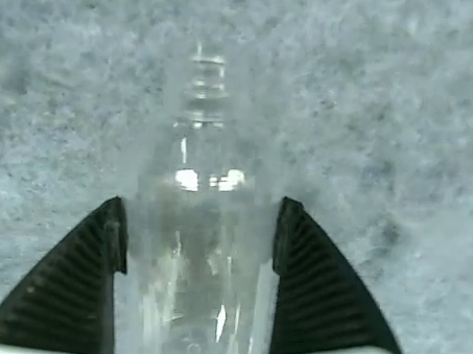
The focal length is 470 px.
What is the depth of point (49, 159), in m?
0.118
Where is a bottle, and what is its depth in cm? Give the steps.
Position in the image: (206, 151)
Opposite edges: (127, 208), (278, 210)
Apparent size = √((278 - 127)² + (210 - 208)²) = 151 px
Real size ≈ 4.0 cm
Depth = focal length × real size / apparent size = 470 × 4.0 / 151 = 12.5 cm
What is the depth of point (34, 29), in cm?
9.9
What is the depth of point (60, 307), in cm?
8.7
